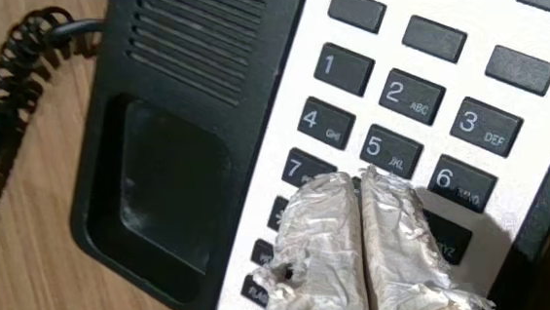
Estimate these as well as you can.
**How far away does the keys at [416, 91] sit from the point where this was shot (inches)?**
It's about 6.0 in away.

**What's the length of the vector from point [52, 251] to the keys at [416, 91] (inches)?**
Close to 7.6 in.

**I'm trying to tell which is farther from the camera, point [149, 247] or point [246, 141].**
Point [149, 247] sits farther back.

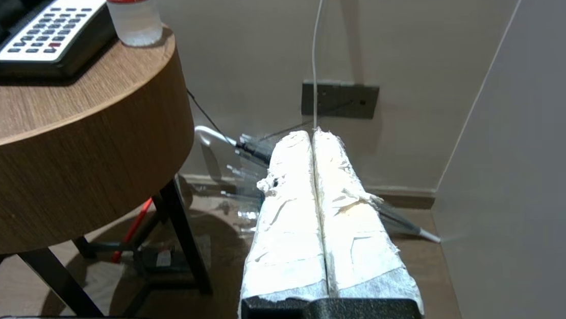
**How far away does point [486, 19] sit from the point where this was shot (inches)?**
It's about 23.9 in away.

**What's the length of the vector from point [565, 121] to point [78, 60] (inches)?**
Close to 25.5 in.

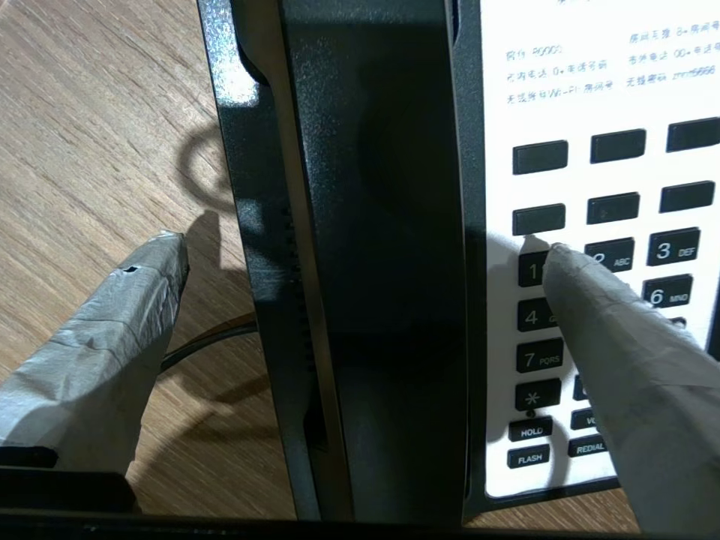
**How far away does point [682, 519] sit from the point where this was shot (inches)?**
It's about 2.5 in away.

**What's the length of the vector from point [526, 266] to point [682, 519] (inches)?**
Close to 3.6 in.

